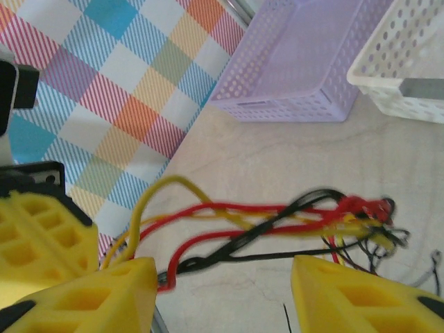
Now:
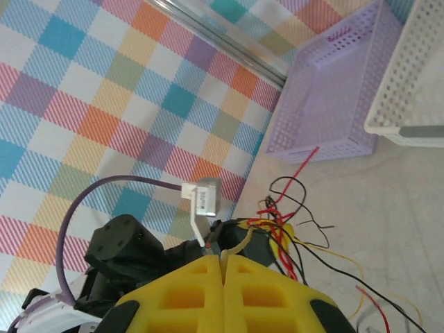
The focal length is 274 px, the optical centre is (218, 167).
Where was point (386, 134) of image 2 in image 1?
[374, 92]
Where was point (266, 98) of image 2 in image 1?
[229, 39]
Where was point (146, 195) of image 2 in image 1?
[49, 131]
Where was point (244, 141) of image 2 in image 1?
[193, 87]
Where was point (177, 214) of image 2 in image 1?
[91, 161]
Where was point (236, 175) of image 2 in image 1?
[175, 127]
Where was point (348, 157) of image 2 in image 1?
[312, 121]
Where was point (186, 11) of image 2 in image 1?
out of view
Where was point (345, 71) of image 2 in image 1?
[330, 13]
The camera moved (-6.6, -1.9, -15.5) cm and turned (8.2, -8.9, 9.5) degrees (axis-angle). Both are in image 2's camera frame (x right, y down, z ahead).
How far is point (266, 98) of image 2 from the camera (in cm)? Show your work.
Match in image 1: (229, 39)
Lens distortion: small
Corrected for the turn = (229, 39) rotated by (-8.2, 8.9, -9.5) degrees = (253, 79)
Parallax in y = 79 - 98 = -19 px
Pixels from centre = 79 - 167 = -88 px
Depth = (focal length · move down - pixels from centre · move ahead) / parallax = (274 · (-1.9) - (-88) · (-15.5)) / (-19) = (-520.6 - 1364) / (-19) = -1884.6 / (-19) = 99.2 cm
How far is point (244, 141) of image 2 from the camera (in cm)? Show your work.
Match in image 1: (193, 87)
Lens distortion: small
Corrected for the turn = (193, 87) rotated by (-8.2, 8.9, -9.5) degrees = (226, 130)
Parallax in x = 226 - 244 = -18 px
Pixels from centre = 226 - 218 = 8 px
Depth = (focal length · move right - pixels from centre · move ahead) / parallax = (274 · (-6.6) - 8 · (-15.5)) / (-18) = (-1808.4 - (-124)) / (-18) = -1684.4 / (-18) = 93.6 cm
